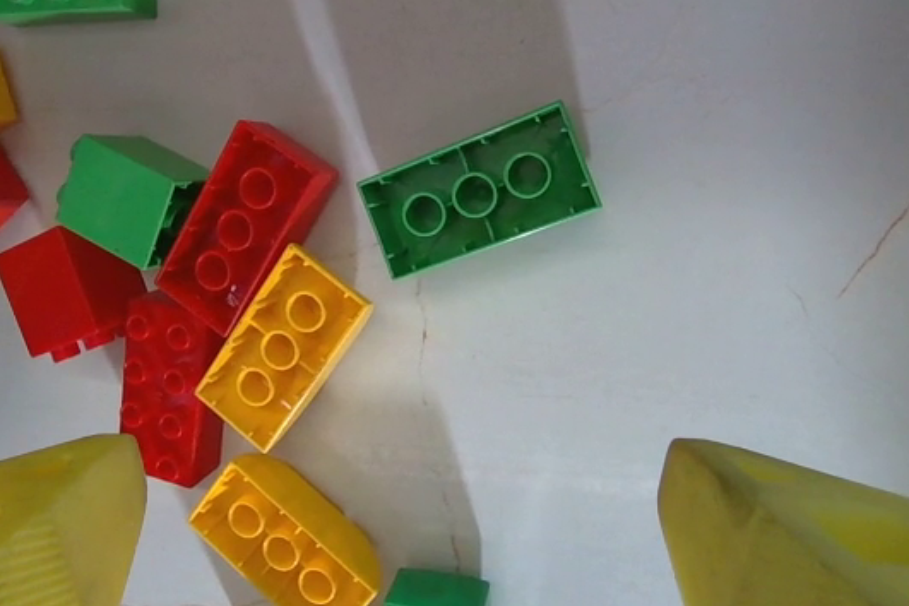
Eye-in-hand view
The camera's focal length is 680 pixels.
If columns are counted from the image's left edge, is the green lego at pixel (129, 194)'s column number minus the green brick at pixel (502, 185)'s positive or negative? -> negative
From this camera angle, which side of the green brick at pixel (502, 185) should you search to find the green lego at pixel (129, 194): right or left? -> left
